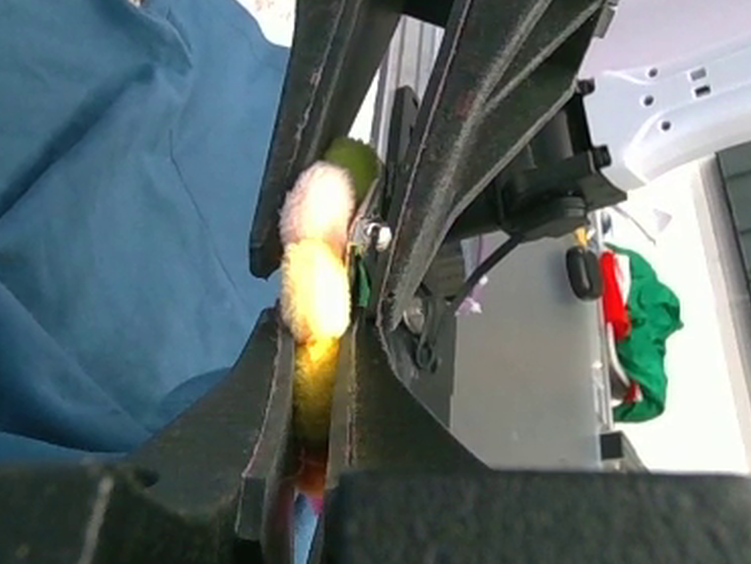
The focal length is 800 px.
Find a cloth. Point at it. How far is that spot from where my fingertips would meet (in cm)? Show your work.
Where the fingertips would meet: at (325, 328), depth ~ 14.9 cm
Cloth: at (650, 303), depth ~ 121.0 cm
Ahead = object depth - fingertip depth = 121.0 - 14.9 = 106.1 cm
Right of the fingertips ~ 44.6 cm
Down from the fingertips ~ 9.8 cm
Total distance = sqrt(ahead**2 + right**2 + down**2) = sqrt(106.1**2 + 44.6**2 + 9.8**2) = 115.5 cm
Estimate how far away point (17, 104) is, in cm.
27.6
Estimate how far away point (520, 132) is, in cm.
16.7
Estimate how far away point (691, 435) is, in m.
2.006
